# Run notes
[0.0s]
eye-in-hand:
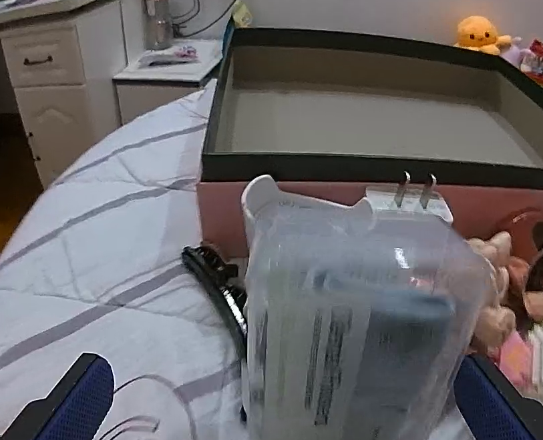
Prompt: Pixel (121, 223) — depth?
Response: 220 millimetres

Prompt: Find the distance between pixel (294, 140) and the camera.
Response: 293 millimetres

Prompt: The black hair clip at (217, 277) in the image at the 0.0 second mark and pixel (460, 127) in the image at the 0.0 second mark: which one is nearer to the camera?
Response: the black hair clip at (217, 277) in the image at the 0.0 second mark

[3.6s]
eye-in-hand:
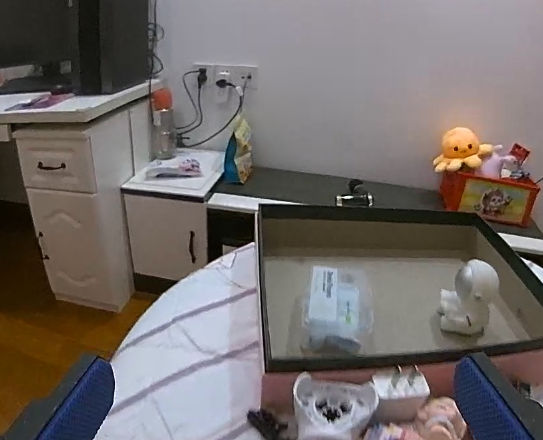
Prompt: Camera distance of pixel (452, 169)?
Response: 1264 millimetres

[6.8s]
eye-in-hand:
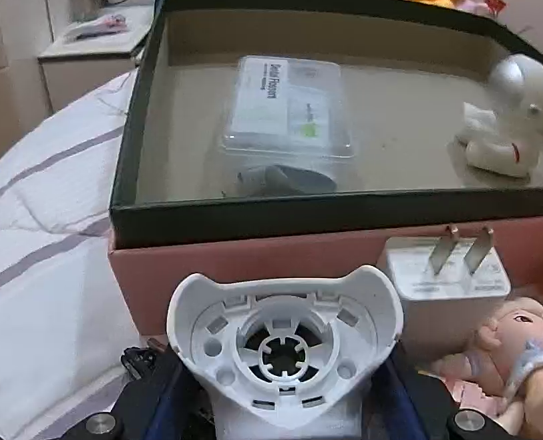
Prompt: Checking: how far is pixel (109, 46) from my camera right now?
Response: 977 millimetres

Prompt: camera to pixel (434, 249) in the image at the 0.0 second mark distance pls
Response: 94 millimetres

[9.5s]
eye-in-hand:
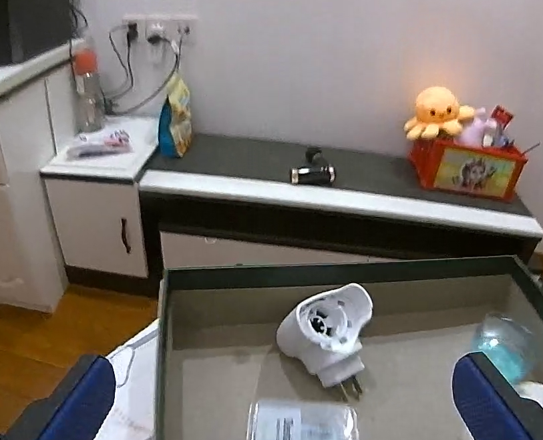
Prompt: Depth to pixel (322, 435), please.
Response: 192 millimetres

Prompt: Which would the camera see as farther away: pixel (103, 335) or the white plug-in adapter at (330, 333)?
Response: pixel (103, 335)

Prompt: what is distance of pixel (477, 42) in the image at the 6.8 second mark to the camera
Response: 306 millimetres

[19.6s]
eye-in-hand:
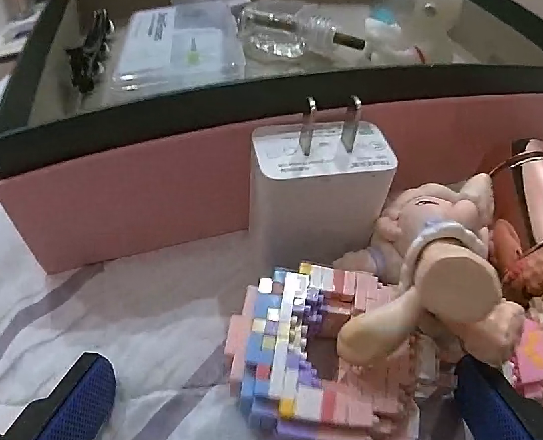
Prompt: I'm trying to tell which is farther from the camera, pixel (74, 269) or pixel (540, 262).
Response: pixel (74, 269)

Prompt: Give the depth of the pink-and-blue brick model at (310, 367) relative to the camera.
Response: 93 millimetres

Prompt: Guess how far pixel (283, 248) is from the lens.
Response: 125 millimetres

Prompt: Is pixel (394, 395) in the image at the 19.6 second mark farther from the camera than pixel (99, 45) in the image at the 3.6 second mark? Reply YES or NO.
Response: NO

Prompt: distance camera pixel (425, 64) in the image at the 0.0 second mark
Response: 371 millimetres

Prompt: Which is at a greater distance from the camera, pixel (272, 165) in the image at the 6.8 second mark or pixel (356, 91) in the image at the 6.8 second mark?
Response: pixel (356, 91) in the image at the 6.8 second mark

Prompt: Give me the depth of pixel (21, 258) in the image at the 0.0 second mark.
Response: 198 millimetres

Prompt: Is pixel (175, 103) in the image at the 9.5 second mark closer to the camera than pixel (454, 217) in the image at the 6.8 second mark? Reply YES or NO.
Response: NO

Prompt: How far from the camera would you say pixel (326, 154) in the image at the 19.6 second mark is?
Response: 110 millimetres

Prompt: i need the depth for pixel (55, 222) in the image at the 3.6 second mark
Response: 1216 millimetres

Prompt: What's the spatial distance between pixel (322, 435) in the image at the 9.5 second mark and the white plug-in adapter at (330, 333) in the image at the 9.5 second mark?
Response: 72 millimetres

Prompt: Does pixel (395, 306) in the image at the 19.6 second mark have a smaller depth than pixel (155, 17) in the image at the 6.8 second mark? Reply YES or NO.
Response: YES

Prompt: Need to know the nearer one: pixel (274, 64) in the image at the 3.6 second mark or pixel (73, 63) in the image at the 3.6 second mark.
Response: pixel (73, 63) in the image at the 3.6 second mark

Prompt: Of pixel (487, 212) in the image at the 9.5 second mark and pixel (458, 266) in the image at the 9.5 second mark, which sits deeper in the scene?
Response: pixel (487, 212) in the image at the 9.5 second mark

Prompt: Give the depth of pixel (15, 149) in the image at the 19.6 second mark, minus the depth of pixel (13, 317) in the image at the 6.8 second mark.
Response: -33 millimetres

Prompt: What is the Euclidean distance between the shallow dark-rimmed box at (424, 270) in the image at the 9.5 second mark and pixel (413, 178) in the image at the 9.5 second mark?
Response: 987 millimetres

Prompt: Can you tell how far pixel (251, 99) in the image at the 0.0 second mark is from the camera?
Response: 348 millimetres

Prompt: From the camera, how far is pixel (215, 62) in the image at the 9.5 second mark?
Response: 1207 millimetres

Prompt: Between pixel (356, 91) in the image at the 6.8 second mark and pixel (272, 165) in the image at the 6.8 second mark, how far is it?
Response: 131 millimetres

